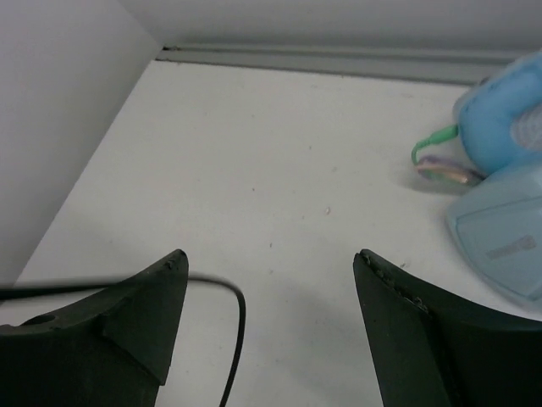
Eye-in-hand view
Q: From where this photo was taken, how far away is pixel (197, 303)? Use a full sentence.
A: Relative to the camera, pixel (197, 303) sits at a depth of 36.5 cm.
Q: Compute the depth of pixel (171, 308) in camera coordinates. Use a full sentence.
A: Pixel (171, 308) appears at a camera distance of 12.4 cm.
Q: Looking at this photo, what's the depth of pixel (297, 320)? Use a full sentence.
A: The range from the camera to pixel (297, 320) is 30.6 cm.
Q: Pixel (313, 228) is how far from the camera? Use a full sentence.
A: Pixel (313, 228) lies at roughly 33.5 cm from the camera.
